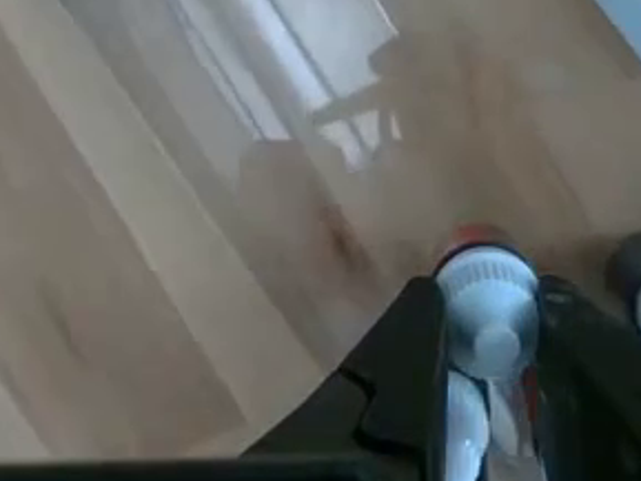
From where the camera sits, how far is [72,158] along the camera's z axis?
0.16m

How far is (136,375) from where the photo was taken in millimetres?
170

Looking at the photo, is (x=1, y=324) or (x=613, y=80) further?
(x=1, y=324)

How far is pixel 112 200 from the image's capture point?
16.3 cm

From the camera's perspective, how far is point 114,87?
0.16m

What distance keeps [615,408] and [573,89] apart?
0.09m

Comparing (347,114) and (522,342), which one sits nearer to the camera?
(522,342)

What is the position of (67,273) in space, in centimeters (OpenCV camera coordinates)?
(-5.5, 0.7, 16.8)

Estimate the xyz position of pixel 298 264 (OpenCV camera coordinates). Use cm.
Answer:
(-0.4, 0.5, 15.9)

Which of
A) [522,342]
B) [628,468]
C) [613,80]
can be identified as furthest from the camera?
[613,80]

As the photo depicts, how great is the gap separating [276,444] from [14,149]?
12.5 cm

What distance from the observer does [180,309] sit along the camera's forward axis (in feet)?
0.54

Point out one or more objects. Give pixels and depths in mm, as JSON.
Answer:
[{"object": "small food coloring bottle", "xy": [484, 298], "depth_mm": 101}]

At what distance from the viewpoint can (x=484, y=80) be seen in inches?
5.66

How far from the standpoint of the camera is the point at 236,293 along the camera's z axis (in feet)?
0.53

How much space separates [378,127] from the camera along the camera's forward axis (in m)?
0.15

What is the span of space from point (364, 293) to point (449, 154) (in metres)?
0.04

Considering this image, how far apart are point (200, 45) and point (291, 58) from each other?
1.9cm
